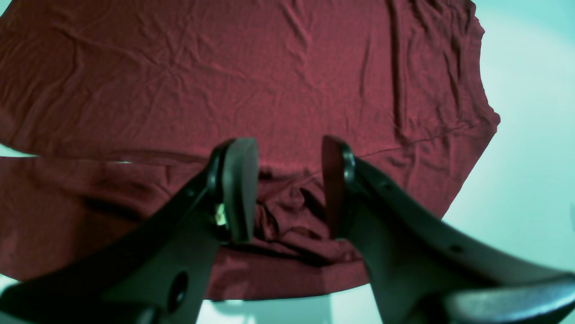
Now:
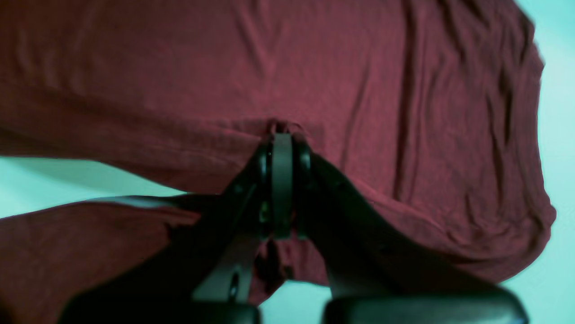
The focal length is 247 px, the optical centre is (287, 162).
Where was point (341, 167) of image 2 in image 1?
[359, 94]
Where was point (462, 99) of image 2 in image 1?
[428, 54]
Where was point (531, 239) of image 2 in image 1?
[483, 130]
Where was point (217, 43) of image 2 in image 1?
[275, 27]
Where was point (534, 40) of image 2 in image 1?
[474, 17]
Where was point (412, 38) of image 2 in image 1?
[394, 20]
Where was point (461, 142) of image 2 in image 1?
[430, 78]
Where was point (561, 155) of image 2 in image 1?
[496, 85]
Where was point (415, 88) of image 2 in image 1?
[399, 48]
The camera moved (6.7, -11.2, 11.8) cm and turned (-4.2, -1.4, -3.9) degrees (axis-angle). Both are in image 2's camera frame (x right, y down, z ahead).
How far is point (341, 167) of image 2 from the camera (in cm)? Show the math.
In image 1: (359, 94)
Lens distortion: small
Without the rotation = (359, 94) rotated by (4.2, 1.4, 3.9) degrees = (373, 79)
Shift in y = 79 - 167 = -88 px
Pixels from centre = 79 - 162 = -83 px
Depth = (focal length * move down - pixels from centre * move ahead) / shift = (247 * (-11.2) - (-83) * 11.8) / (-88) = (-2766.4 - (-979.4)) / (-88) = -1787 / (-88) = 20.3 cm
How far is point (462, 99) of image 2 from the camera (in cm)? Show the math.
In image 1: (428, 54)
Lens distortion: small
Without the rotation = (428, 54) rotated by (4.2, 1.4, 3.9) degrees = (449, 41)
Shift in y = 41 - 99 = -58 px
Pixels from centre = 41 - 162 = -121 px
Depth = (focal length * move down - pixels from centre * move ahead) / shift = (247 * (-11.2) - (-121) * 11.8) / (-58) = (-2766.4 - (-1427.8)) / (-58) = -1338.6 / (-58) = 23.1 cm
